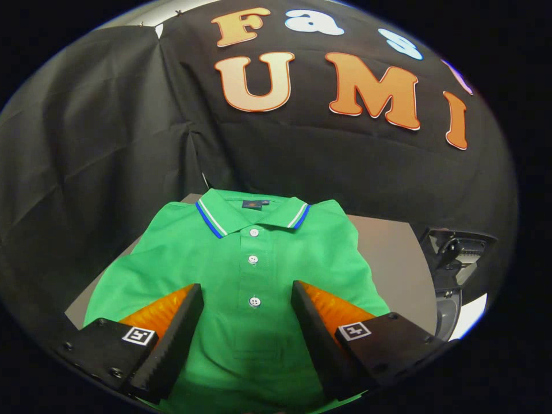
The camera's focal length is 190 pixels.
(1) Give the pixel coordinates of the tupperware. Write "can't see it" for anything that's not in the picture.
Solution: can't see it
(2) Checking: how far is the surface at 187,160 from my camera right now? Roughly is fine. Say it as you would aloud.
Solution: eight hundred fifty-seven millimetres
